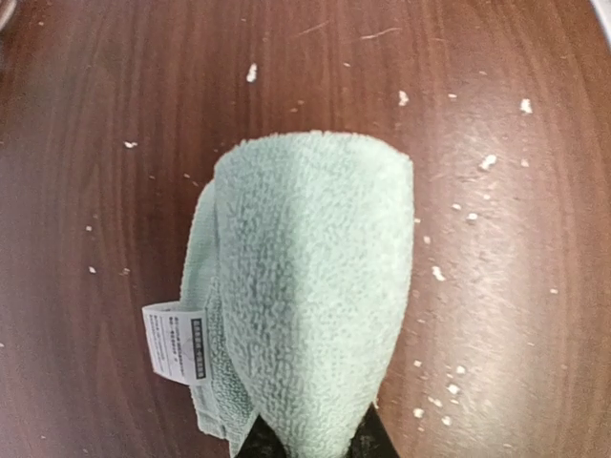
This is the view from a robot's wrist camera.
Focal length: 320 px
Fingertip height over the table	0.025 m
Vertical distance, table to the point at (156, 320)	0.020 m
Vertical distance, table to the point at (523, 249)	0.000 m
